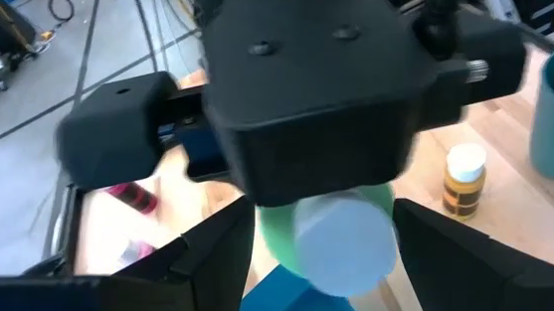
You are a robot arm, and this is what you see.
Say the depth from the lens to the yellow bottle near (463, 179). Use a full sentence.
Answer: The yellow bottle near (463, 179) appears at a camera distance of 26.3 cm.
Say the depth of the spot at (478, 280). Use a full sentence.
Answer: The spot at (478, 280) appears at a camera distance of 6.2 cm.
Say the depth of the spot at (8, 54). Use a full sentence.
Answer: The spot at (8, 54) appears at a camera distance of 351.2 cm.
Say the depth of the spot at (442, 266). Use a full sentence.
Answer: The spot at (442, 266) appears at a camera distance of 7.5 cm.
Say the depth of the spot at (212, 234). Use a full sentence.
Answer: The spot at (212, 234) appears at a camera distance of 7.7 cm.
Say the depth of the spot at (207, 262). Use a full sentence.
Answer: The spot at (207, 262) appears at a camera distance of 6.6 cm.
